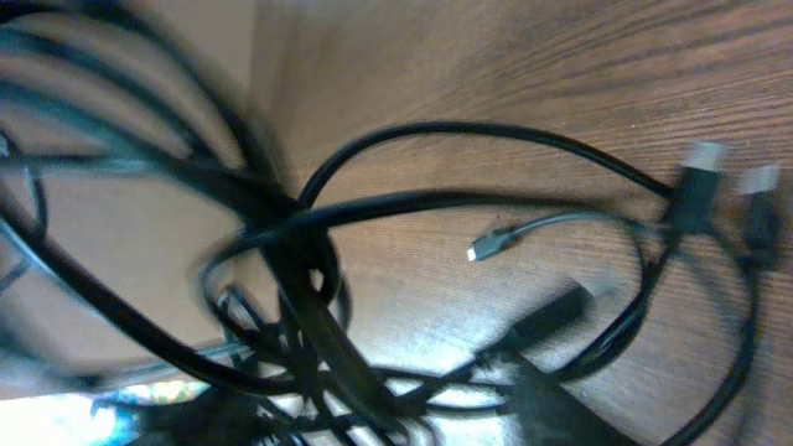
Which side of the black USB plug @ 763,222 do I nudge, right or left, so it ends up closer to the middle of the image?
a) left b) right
b) right

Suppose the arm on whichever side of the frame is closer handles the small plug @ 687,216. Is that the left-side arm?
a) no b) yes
a) no

